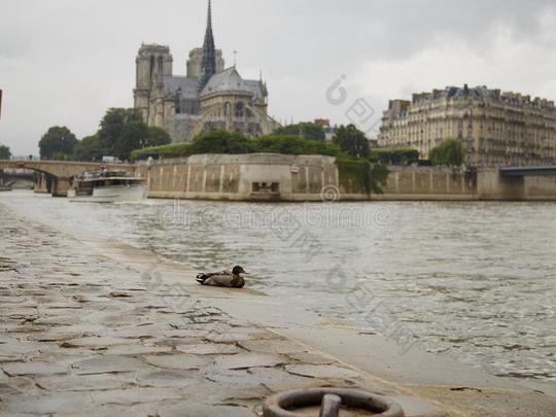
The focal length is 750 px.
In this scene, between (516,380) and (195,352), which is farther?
(516,380)

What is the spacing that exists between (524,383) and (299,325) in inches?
85.5

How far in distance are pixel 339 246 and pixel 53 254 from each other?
482 inches

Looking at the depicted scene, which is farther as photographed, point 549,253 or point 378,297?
point 549,253

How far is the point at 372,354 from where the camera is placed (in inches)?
247

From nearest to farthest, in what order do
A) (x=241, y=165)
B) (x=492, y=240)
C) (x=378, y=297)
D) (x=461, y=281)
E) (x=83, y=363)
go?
(x=83, y=363) → (x=378, y=297) → (x=461, y=281) → (x=492, y=240) → (x=241, y=165)

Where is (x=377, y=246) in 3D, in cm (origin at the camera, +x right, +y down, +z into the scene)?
(318, 122, 2396)

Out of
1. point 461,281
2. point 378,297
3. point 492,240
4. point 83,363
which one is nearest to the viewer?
point 83,363

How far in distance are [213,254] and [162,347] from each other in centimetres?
1405

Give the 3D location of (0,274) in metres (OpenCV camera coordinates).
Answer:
(-3.57, 0.85, 9.59)

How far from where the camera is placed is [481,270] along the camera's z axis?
55.5ft

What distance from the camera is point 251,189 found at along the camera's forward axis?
73.8 m

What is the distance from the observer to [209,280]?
10.6 m

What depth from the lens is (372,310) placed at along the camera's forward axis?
35.5ft

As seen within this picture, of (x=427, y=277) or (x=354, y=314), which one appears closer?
(x=354, y=314)

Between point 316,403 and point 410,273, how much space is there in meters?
12.6

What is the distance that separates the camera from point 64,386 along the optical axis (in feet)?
14.1

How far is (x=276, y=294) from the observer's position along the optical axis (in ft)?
39.8

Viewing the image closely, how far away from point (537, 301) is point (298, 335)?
6.73 meters

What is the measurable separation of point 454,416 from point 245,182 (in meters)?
70.0

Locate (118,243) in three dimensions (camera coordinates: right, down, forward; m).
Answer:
(-4.05, 0.89, 19.02)

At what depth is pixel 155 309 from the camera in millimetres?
7398

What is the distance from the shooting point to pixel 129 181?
72277 millimetres
